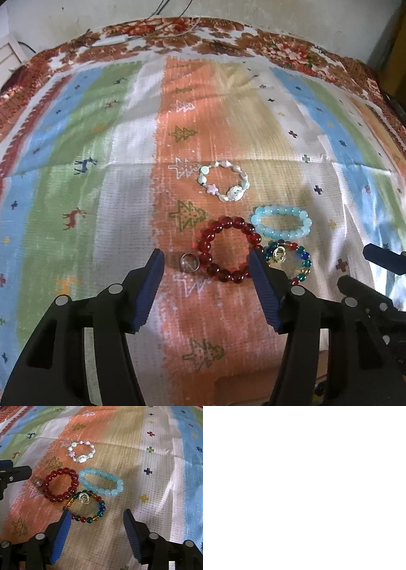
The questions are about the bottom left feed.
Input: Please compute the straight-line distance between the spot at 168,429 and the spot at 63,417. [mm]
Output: 317 mm
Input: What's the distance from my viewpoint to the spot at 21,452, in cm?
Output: 27.9 cm
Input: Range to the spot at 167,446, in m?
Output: 0.244 m
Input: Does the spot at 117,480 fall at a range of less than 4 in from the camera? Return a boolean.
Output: False
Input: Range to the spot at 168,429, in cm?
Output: 27.3 cm
